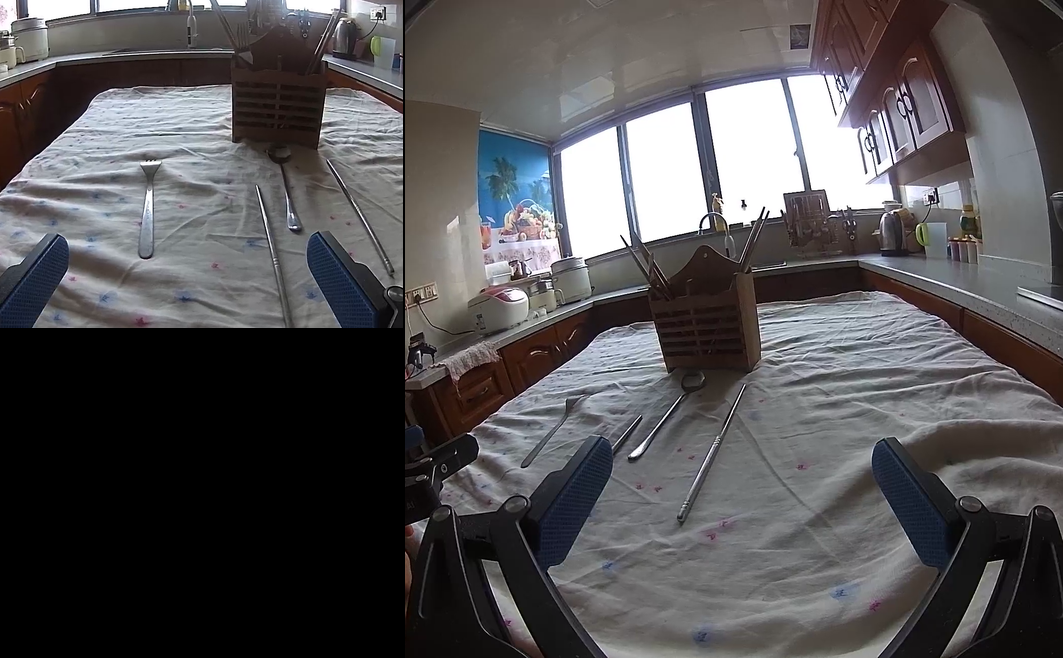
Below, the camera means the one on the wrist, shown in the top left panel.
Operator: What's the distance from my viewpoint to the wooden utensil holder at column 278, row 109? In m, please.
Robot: 0.422 m.
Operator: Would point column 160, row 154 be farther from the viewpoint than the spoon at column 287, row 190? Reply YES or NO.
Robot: YES.
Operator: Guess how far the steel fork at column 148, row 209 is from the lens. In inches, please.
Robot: 11.5 in.
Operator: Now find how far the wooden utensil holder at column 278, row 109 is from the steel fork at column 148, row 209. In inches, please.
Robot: 9.9 in.
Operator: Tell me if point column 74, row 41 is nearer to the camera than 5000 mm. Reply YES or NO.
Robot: YES.
